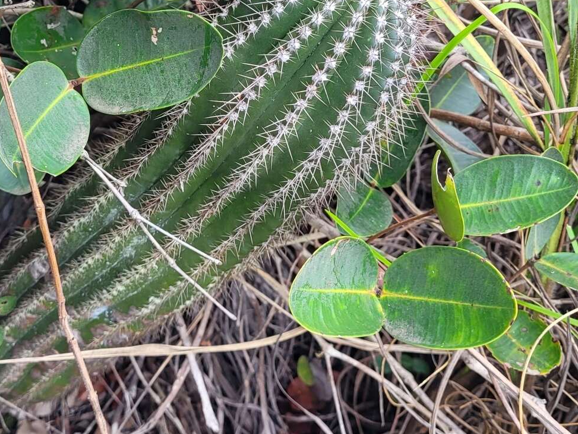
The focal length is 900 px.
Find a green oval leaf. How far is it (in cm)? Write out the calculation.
Location: (147, 60)
Opposite edges: (80, 75), (220, 43)
Apparent size = √((220 - 80)² + (75 - 43)²) = 144 px
Physical size ≈ 7.6 cm
Depth = focal length · physical size / apparent size = 900 · 7.6 / 144 = 47.5 cm
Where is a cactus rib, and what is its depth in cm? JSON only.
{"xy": [225, 157], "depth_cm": 50.7}
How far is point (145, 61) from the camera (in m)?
0.474
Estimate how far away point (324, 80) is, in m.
0.483
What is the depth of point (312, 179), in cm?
50.0
